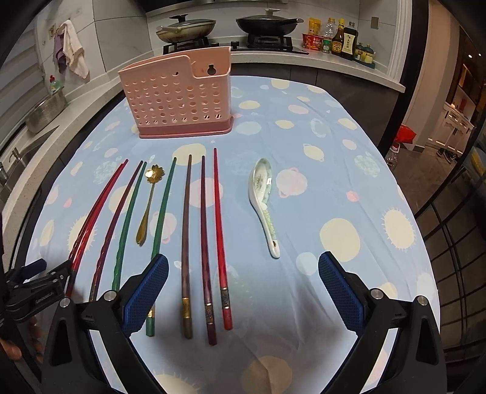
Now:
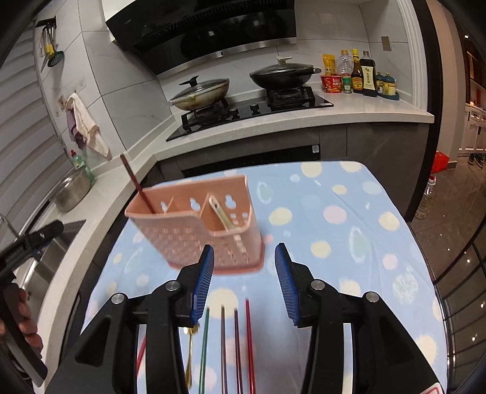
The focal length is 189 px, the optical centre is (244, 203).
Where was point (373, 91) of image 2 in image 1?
[350, 55]
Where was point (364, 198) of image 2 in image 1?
[325, 107]
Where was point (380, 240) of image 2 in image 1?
[339, 130]
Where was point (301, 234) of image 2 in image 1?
[267, 114]
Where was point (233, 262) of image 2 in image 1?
[205, 119]
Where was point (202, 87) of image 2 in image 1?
[189, 23]
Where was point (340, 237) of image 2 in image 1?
[302, 121]
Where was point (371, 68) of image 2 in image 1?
[352, 36]
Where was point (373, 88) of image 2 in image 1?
[350, 52]
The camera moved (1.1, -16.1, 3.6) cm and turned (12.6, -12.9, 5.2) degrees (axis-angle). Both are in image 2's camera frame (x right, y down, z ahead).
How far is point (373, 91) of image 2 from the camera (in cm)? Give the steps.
Same point in image 1: (350, 55)
Lens distortion: too large to triangulate
Estimated depth ≈ 69.2 cm
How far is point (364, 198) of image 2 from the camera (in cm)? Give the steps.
Same point in image 1: (325, 107)
Lens distortion: too large to triangulate
Estimated depth ≈ 34.0 cm
